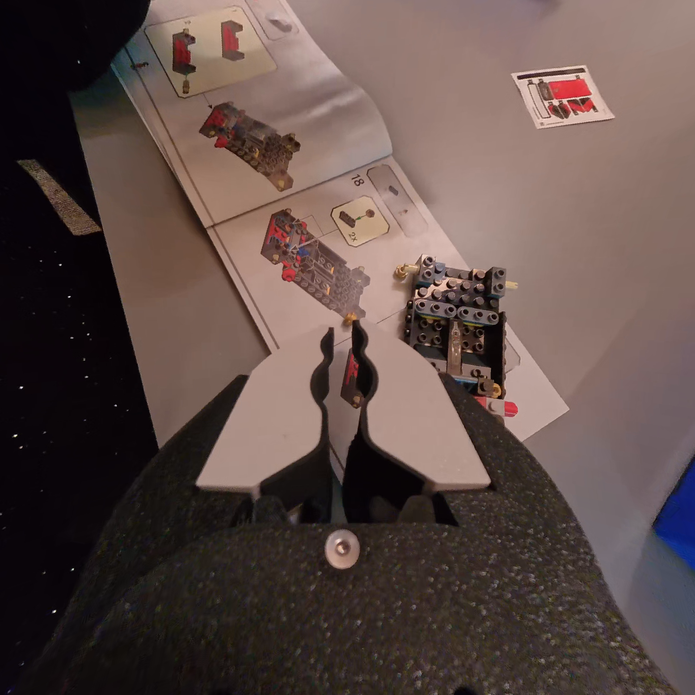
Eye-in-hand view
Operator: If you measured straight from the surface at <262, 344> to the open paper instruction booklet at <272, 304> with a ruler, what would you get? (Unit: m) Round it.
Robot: It's about 0.02 metres.
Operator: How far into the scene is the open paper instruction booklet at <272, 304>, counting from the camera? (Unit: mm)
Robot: About 161 millimetres.
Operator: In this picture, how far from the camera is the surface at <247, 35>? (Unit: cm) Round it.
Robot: Depth: 21 centimetres.
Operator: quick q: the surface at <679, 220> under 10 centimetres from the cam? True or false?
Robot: False
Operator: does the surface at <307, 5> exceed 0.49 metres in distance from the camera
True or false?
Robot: False
